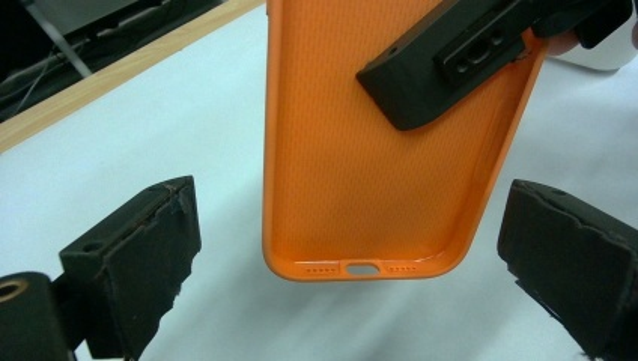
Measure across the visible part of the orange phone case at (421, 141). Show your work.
True size ~ 7.9 cm
Edges: (266, 138), (509, 143)
Size in pixels = sqrt((509 - 266)**2 + (143 - 138)**2) = 243 px
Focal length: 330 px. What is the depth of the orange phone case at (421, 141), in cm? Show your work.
Depth = focal length * true size / size in pixels = 330 * 7.9 / 243 = 10.7 cm
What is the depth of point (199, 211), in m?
0.230
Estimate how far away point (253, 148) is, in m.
0.260
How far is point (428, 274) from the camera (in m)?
0.126
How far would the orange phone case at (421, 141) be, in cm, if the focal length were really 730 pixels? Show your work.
Depth = focal length * true size / size in pixels = 730 * 7.9 / 243 = 23.7 cm
